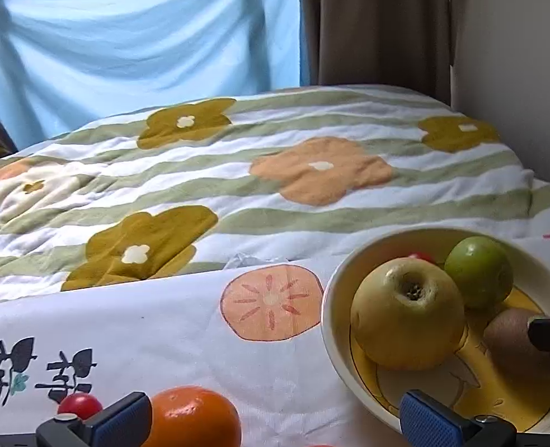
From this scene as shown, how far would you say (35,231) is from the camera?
810mm

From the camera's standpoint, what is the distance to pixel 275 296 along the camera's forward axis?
32.1 centimetres

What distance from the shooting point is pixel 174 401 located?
0.200 meters

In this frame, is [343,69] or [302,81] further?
[302,81]

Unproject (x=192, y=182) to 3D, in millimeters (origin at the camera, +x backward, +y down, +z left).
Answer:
(-849, -87, 168)

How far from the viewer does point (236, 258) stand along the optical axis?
0.628 m

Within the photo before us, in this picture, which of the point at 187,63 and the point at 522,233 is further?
the point at 187,63

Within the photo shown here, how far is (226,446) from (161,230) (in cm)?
57.1

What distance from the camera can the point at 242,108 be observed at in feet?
3.723

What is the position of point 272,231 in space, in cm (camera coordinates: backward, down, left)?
(-68.8, 1.4, 0.4)

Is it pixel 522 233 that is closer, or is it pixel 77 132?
pixel 522 233

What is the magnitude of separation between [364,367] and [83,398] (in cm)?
18.3

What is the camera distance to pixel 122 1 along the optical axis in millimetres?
1274

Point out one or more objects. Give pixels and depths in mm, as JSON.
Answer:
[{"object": "cloth", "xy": [171, 328], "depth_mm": 304}]

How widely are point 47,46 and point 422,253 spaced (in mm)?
1533

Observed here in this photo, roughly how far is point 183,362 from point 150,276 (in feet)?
1.296

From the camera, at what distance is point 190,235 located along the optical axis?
0.699 meters

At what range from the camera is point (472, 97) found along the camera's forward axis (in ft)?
4.090
